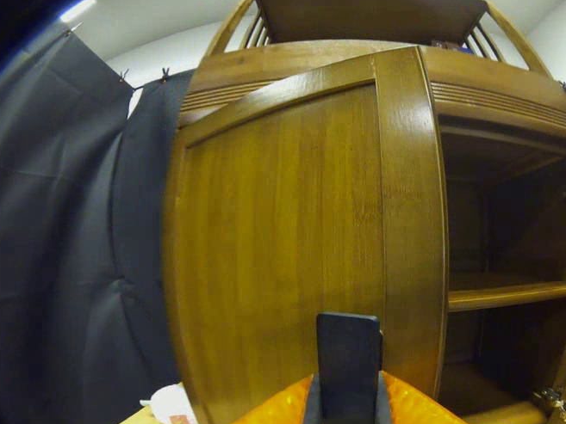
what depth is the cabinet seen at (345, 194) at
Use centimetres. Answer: 15.6 centimetres
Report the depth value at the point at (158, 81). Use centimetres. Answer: 111.1 centimetres
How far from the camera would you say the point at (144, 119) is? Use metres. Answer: 1.045 metres
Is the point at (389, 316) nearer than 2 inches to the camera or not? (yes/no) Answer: No
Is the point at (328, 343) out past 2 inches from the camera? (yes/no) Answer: Yes
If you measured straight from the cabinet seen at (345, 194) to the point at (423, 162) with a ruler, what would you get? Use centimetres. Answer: 4.9 centimetres
